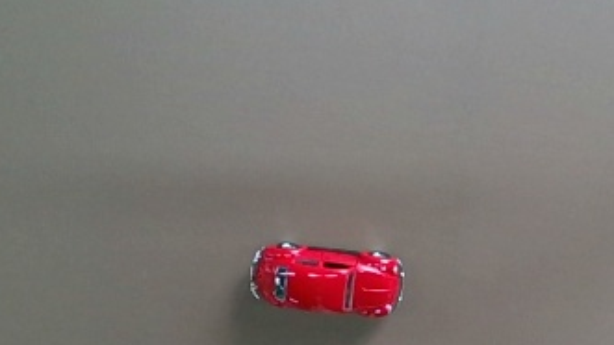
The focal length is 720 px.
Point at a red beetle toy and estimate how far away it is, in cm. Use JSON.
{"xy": [305, 279], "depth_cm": 51.4}
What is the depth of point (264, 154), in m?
0.527
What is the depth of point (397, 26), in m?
0.511
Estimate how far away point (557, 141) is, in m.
0.535
